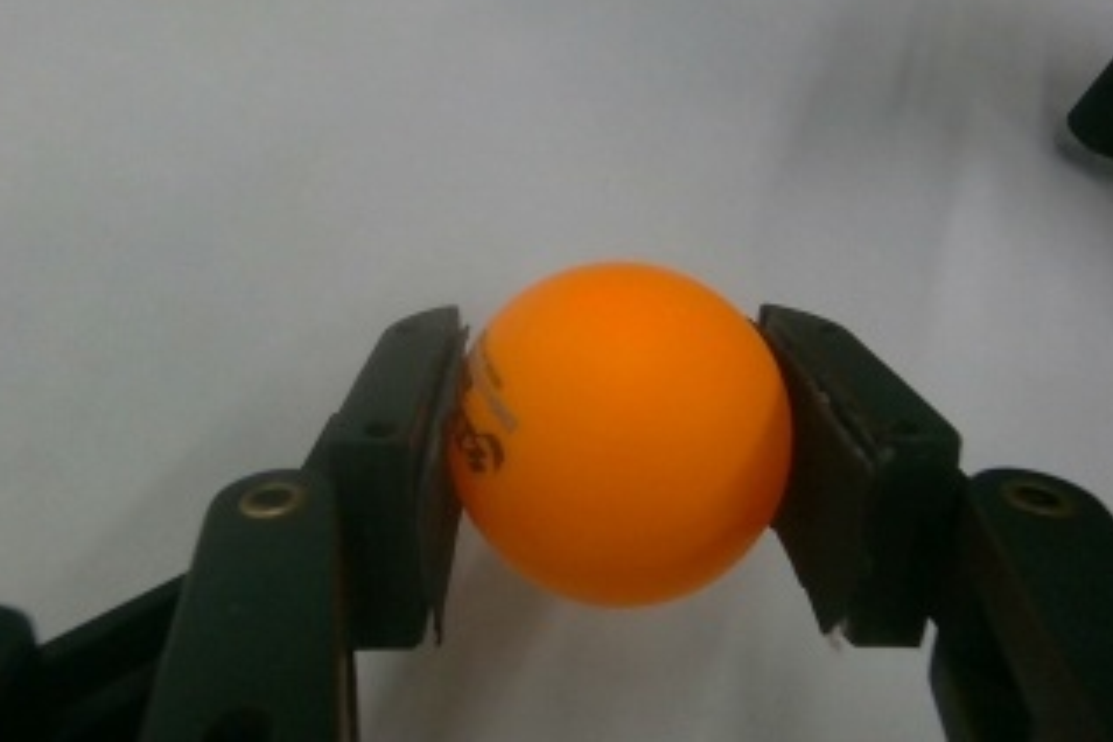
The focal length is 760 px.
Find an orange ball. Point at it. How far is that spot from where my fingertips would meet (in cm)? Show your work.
Where the fingertips would meet: pixel (600, 372), depth ≈ 11.4 cm
Orange ball: pixel (621, 449), depth ≈ 6.4 cm
Forward = object depth - fingertip depth = 6.4 - 11.4 = -5.0 cm
Right of the fingertips ≈ -0.2 cm
Down from the fingertips ≈ 0.3 cm
Distance = √(forward² + right² + down²) = √((-5.0)² + (-0.2)² + 0.3²) = 5.0 cm
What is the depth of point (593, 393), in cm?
6.5
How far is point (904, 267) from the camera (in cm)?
18.5
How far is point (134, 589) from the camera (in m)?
0.109
